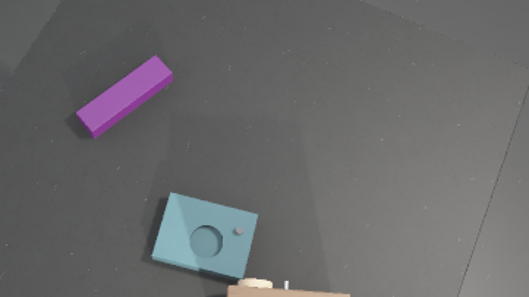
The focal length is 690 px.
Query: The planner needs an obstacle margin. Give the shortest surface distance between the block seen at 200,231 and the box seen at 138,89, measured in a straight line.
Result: 16 centimetres
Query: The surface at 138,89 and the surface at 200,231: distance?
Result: 26 centimetres
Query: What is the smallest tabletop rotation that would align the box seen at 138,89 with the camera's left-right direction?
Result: 42°
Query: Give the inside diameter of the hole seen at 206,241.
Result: 5 centimetres
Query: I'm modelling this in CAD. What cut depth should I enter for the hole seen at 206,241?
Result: 1 centimetre
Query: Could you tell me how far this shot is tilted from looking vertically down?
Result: 22°
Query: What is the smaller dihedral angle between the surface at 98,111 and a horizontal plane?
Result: 0°
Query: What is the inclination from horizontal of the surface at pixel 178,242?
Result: 0°
